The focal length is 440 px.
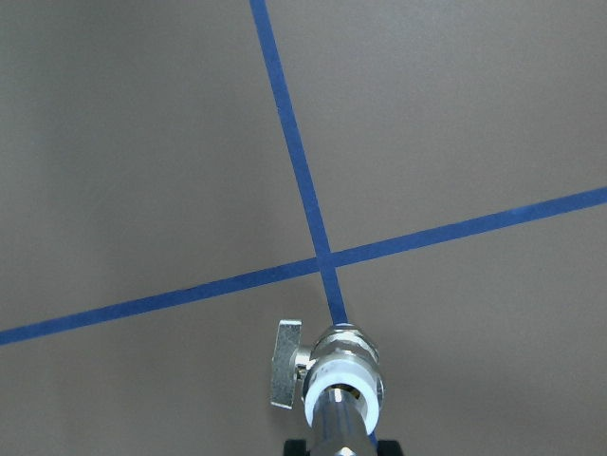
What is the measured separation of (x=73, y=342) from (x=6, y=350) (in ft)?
0.18

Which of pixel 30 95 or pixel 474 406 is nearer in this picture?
pixel 474 406

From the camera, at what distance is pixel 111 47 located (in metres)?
0.30

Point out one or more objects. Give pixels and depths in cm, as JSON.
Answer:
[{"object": "side handle", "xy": [285, 363], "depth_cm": 24.6}, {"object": "tape cross", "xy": [324, 257], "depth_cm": 29.2}]

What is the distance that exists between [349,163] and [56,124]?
209 millimetres

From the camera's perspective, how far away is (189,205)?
0.988ft

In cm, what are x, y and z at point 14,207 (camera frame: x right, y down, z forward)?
(-20.9, -1.3, 31.5)

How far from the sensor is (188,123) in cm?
30.0

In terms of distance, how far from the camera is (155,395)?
30.7cm

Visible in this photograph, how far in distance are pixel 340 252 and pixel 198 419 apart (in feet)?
0.50

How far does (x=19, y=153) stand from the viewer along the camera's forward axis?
1.028ft

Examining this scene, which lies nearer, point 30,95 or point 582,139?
point 582,139

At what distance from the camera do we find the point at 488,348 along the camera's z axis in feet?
0.93

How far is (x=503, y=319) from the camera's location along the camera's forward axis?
281mm

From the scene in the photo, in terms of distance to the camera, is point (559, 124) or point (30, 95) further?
point (30, 95)

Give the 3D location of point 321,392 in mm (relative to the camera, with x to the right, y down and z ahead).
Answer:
(8, 75, 197)

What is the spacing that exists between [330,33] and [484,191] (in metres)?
0.14

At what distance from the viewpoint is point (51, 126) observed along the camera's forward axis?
1.019 ft
